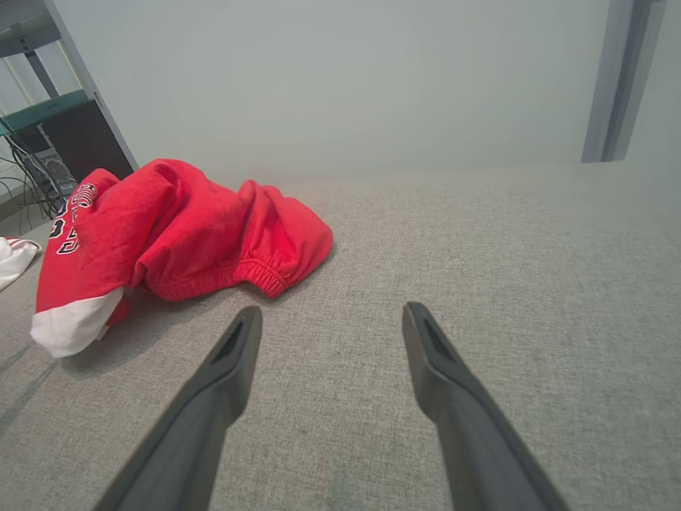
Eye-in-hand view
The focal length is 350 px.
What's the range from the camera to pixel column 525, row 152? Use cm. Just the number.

64

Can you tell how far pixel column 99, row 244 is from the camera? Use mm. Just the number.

211

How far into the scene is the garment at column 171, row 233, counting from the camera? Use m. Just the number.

0.23

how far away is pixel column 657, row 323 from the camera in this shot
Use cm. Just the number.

18

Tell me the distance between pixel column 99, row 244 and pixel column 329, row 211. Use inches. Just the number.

8

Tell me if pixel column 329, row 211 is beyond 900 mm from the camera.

No

